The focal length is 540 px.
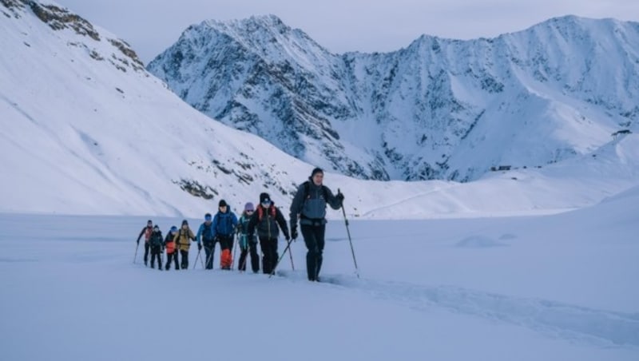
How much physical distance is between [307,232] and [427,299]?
3179 mm

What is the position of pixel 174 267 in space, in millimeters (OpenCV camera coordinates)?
(-5739, 3463, 21344)

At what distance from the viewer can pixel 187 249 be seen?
61.5ft

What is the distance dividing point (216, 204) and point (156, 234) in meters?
56.3

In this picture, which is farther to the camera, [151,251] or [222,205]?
[151,251]

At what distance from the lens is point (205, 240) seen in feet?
56.5

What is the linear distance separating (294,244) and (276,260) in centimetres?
1351

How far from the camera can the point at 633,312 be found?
6.27 meters

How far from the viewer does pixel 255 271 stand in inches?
543

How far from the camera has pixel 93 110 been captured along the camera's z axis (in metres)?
76.3

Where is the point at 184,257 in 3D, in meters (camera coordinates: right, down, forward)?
(-4.72, 2.70, 18.91)

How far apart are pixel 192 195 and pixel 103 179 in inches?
559

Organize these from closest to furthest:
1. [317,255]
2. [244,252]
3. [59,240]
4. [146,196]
[317,255], [244,252], [59,240], [146,196]

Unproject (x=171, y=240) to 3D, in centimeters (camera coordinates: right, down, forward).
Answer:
(-539, 219, 1959)

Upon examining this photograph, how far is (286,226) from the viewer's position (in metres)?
12.9

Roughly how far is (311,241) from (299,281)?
2.64ft

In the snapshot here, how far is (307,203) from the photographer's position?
10.6 metres

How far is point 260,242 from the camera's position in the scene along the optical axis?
42.6 ft

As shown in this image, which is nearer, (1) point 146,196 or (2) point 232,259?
(2) point 232,259

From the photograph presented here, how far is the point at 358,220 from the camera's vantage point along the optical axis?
62719 mm

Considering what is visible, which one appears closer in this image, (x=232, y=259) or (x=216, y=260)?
(x=232, y=259)

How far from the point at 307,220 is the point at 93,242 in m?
21.3

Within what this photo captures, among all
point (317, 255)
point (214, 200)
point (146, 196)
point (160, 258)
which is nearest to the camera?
point (317, 255)
